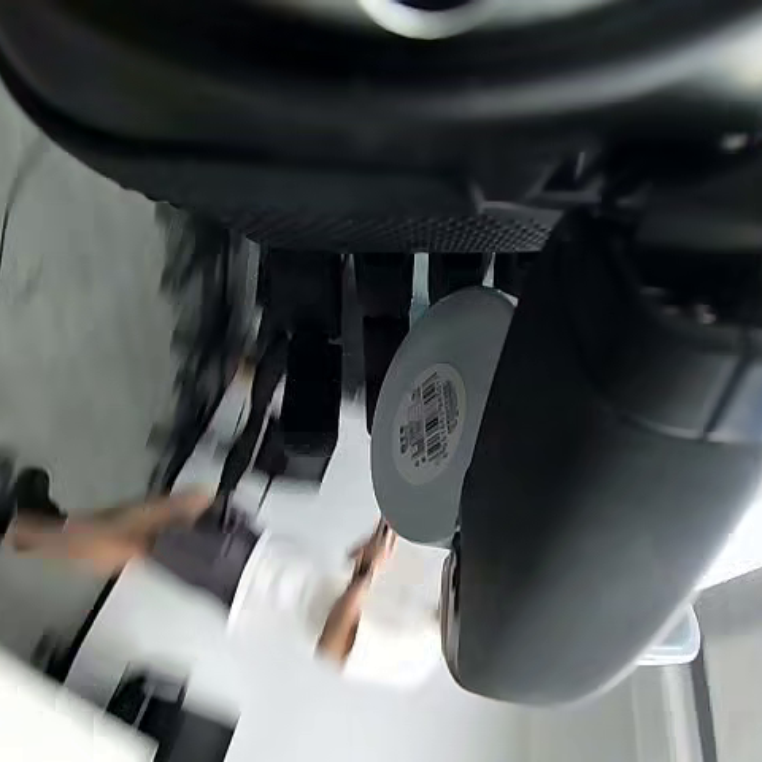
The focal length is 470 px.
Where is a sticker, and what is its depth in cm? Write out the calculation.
Pixel: (431, 419)
Opposite edges: (415, 485), (441, 365)
Apparent span = √((441 − 415)² + (485 − 365)²) = 123 px
Actual span ≈ 2.7 cm
Depth = focal length × actual span / apparent span = 470 × 2.7 / 123 = 10.3 cm
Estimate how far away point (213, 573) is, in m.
1.30
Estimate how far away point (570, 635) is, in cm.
6.2
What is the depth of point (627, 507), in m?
0.05
